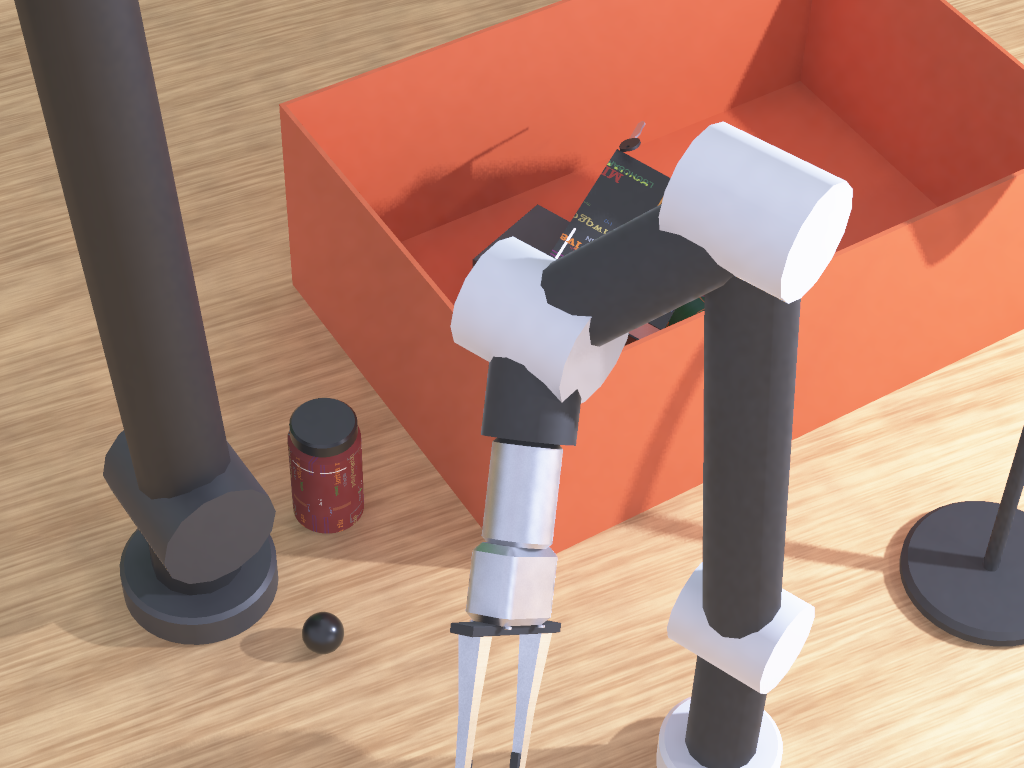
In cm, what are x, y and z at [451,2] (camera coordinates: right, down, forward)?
(-6.6, -41.3, 233.7)

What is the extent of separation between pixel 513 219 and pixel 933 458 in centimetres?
47.6

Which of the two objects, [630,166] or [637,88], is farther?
[637,88]

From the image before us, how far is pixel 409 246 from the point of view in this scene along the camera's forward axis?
6.797ft

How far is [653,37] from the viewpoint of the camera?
2.08 metres

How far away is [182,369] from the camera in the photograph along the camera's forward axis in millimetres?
1552

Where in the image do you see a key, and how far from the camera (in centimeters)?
[633, 139], 195.8 centimeters

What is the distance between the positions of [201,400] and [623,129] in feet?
2.31

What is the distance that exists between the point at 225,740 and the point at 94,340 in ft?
1.51

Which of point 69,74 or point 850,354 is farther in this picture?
point 850,354

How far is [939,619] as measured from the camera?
177.0cm

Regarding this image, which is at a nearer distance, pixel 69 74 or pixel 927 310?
pixel 69 74

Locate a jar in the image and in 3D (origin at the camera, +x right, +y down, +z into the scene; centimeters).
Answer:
(326,465), at (-15.2, 6.7, 176.2)

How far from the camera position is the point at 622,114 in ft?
7.00

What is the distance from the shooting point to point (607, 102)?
2108mm

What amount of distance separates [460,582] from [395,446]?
161 millimetres

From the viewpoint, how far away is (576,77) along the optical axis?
6.755 ft

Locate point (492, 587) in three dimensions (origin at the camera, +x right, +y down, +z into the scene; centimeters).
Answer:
(-1.1, 11.7, 124.2)

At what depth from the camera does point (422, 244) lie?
2074mm
